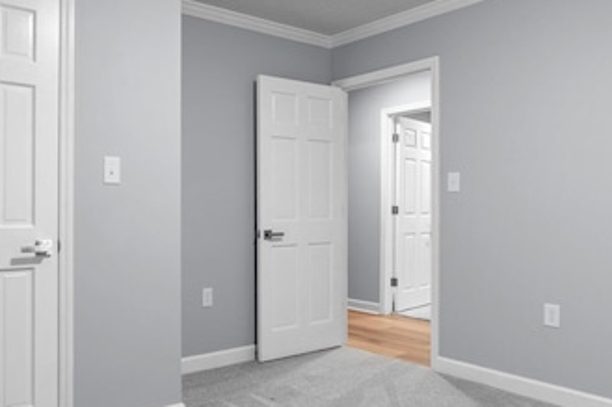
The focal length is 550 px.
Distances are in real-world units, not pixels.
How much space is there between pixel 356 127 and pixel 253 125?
2286 mm

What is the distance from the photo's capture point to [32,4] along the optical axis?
7.31ft

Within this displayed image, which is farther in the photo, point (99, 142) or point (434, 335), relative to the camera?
point (434, 335)

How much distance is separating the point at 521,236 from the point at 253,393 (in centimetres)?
183

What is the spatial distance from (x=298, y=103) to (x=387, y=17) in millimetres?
874

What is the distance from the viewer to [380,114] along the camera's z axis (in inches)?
231

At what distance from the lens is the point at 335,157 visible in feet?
14.6

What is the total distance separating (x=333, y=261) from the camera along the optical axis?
4411mm

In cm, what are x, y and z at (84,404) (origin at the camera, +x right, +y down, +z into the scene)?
(-100, 91, 236)

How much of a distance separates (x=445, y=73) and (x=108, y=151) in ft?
7.83

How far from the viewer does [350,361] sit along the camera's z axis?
403cm

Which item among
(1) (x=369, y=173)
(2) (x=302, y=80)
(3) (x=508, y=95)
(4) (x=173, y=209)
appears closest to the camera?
(4) (x=173, y=209)

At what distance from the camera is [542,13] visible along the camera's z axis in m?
3.44

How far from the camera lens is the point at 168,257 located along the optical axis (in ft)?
8.86

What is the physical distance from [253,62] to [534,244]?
2.21 metres

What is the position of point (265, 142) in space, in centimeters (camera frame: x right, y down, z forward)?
(-31, -44, 397)

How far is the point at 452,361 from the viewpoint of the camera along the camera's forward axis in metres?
3.80

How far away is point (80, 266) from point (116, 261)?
18cm

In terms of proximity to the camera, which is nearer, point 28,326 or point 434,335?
point 28,326

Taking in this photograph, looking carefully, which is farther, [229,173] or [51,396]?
[229,173]

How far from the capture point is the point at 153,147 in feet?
8.68

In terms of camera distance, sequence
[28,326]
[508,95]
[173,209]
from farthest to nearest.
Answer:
[508,95], [173,209], [28,326]

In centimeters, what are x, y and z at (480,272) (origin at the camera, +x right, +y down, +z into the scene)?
(107, 44, 369)
